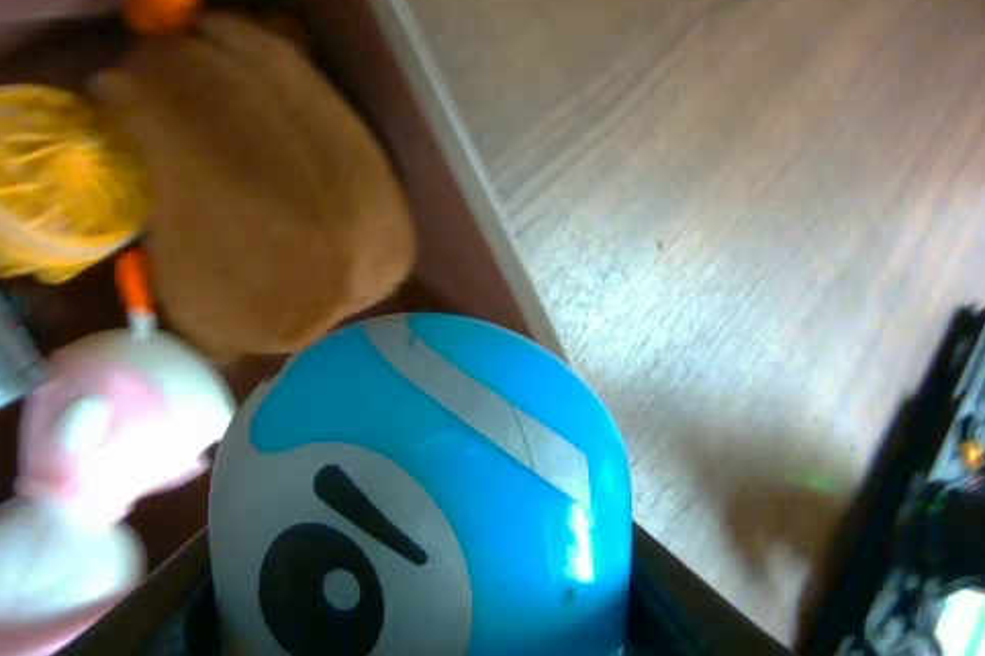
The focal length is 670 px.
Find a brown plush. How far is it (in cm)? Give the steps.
Location: (283, 242)
Edges: (149, 222), (370, 135)
Span in pixels = √((370 − 149)² + (222 − 135)²) = 238 px
Physical span ≈ 7.0 cm
Distance = focal length × physical span ÷ span in pixels = 670 × 7.0 ÷ 238 = 19.7 cm
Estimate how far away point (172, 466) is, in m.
0.20
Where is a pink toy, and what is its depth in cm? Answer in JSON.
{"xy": [127, 415], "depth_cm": 18.5}
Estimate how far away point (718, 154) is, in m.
0.40
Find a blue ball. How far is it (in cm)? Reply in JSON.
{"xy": [421, 526], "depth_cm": 6.7}
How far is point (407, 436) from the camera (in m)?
0.07
